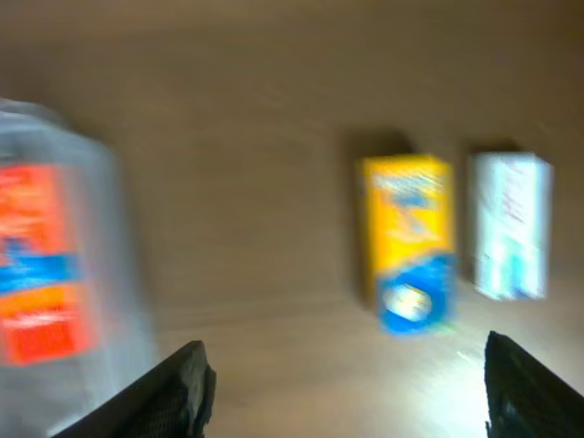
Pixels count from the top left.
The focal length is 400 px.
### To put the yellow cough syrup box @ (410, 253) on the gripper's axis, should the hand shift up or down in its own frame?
down

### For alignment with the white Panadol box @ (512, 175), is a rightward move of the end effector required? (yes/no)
Yes

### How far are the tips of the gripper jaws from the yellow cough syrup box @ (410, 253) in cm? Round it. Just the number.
23

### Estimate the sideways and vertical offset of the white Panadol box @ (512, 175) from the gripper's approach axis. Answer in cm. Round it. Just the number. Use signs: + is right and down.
[15, 4]

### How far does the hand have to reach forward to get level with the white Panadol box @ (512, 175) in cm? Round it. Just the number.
25

